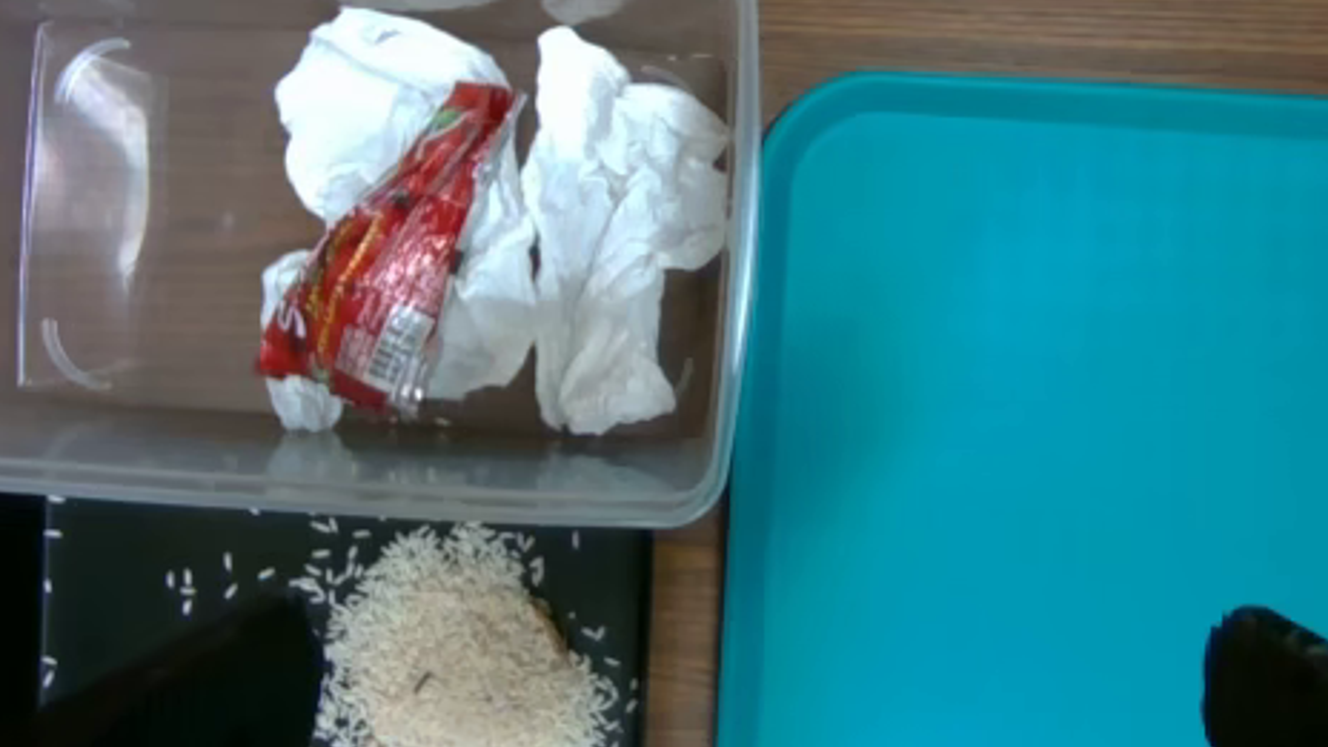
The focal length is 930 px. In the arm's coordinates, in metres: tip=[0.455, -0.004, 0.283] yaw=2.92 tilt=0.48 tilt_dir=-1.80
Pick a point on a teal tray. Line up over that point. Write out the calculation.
Teal tray: pixel (1129, 367)
Spot straight below the gripper: (758, 411)
Offset right in the picture: about 0.150 m
Offset up in the picture: about 0.020 m
Picture right, in the arm's axes = (cos(yaw), sin(yaw)) = (cos(2.92), sin(2.92)) = (-0.976, 0.220)
Picture up, in the arm's axes = (-sin(yaw), cos(yaw)) = (-0.220, -0.976)
Move = offset right * picture right + offset up * picture up = 0.150 * (-0.976, 0.220) + 0.020 * (-0.220, -0.976) = (-0.151, 0.013) m
New position = tip + move = (0.455, -0.004) + (-0.151, 0.013) = (0.304, 0.009) m
Length of the move = sqrt((-0.151)^2 + 0.013^2) = 0.152 m
Lined up before the move (within 0.02 m)? 0.152 >= 0.02, so no
